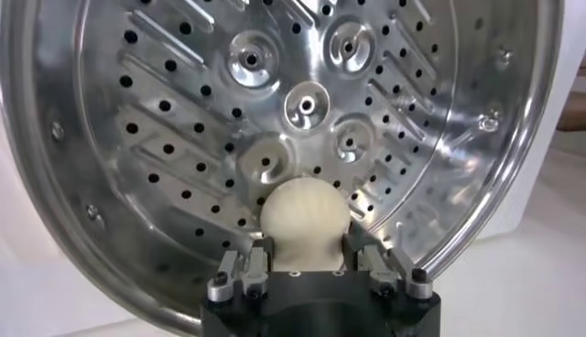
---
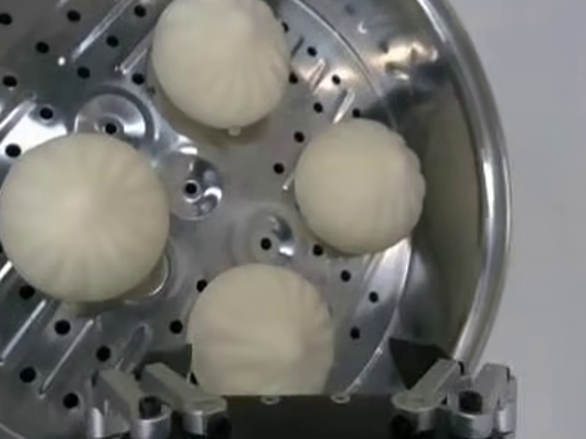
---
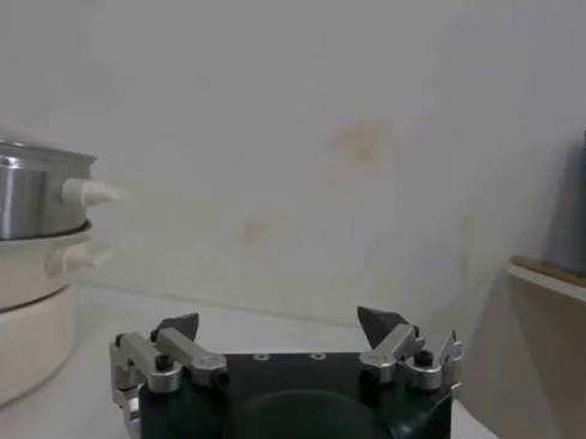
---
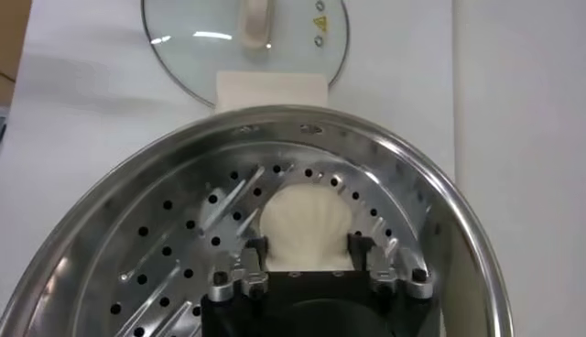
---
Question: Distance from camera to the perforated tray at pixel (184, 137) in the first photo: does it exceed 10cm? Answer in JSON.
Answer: {"answer": true}

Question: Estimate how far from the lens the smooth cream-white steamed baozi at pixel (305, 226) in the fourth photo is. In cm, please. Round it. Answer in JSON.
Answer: {"answer_cm": 23}

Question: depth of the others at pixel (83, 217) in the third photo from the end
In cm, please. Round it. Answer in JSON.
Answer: {"answer_cm": 18}

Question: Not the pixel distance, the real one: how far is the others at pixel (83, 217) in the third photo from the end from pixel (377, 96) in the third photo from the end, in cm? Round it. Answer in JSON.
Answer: {"answer_cm": 19}

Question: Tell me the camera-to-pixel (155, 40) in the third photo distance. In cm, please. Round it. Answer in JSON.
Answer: {"answer_cm": 63}

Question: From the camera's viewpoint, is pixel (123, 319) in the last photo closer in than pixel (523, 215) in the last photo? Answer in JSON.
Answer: {"answer": true}

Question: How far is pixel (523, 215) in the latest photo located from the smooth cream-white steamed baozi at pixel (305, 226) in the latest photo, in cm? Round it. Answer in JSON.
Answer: {"answer_cm": 45}

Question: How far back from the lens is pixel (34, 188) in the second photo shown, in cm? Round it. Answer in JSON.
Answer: {"answer_cm": 18}

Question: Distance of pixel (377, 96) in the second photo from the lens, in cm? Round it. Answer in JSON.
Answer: {"answer_cm": 30}

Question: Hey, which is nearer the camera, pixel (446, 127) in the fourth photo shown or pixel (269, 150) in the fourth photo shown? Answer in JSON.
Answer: {"answer": "pixel (269, 150) in the fourth photo shown"}

